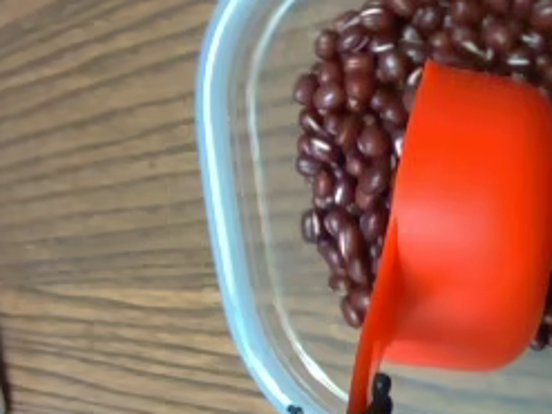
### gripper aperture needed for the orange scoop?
32 millimeters

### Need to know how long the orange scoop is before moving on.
58 millimeters

